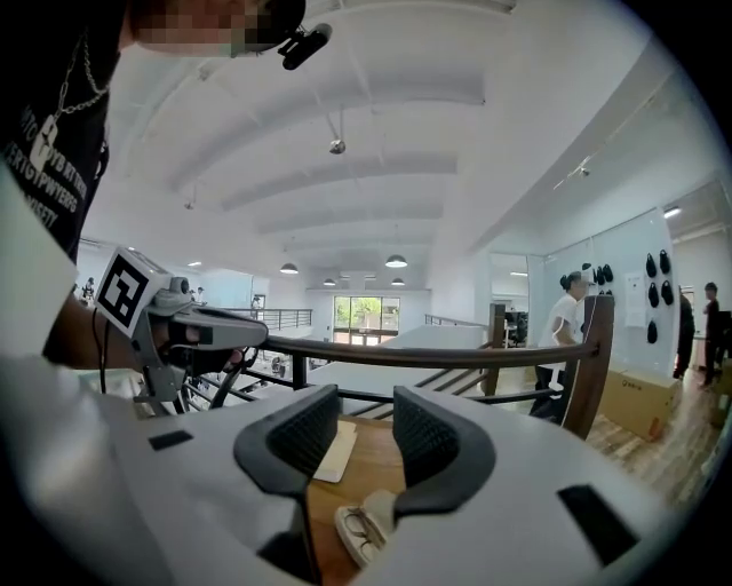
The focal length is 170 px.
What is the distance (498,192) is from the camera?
1391 mm

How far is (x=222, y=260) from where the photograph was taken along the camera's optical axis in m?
4.28

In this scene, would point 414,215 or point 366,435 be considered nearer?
point 366,435

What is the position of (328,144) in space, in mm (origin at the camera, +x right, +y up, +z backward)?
(-597, 2434, -2190)

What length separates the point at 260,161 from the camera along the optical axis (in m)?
2.38

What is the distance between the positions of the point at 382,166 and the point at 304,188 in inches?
65.74

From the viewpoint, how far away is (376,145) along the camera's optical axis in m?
2.25

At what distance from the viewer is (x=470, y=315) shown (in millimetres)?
2905

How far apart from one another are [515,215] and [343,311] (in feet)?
16.60

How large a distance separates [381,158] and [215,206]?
430.1 centimetres

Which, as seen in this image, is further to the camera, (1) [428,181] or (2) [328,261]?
(2) [328,261]

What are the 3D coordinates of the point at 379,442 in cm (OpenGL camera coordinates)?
(4.2, -48.0, -47.6)

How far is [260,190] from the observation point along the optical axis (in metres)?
3.17

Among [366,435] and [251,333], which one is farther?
[366,435]

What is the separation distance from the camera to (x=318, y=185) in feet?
10.30

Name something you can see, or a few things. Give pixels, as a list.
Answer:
- case (364, 528)

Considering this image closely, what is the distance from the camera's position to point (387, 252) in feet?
17.53

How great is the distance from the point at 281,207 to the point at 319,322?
3681mm
